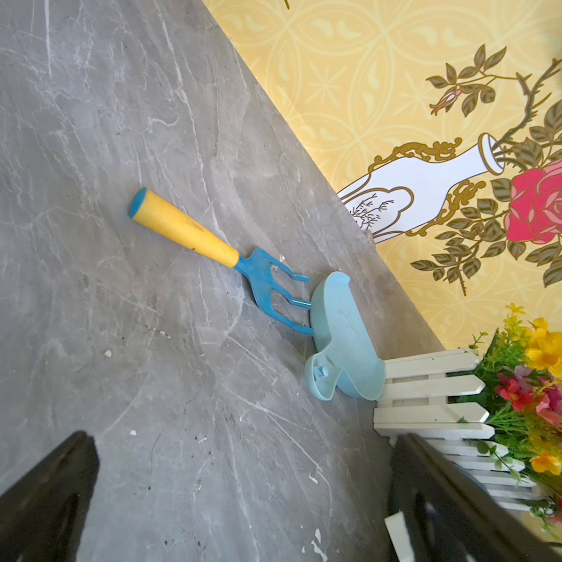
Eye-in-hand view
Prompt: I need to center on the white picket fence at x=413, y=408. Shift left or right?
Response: right

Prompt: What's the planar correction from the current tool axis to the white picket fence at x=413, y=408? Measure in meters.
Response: right 0.200 meters, down 0.205 meters

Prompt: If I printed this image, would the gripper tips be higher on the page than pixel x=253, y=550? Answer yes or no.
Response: yes

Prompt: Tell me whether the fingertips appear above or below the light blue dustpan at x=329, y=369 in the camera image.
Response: below

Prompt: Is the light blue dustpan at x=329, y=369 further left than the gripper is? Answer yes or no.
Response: no

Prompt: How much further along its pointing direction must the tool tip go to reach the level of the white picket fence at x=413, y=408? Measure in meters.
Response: roughly 0.194 meters

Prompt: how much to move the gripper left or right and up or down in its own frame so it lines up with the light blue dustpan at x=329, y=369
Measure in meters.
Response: right 0.089 meters, down 0.132 meters

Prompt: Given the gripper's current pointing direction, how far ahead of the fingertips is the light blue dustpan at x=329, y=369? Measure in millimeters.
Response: roughly 174 millimeters

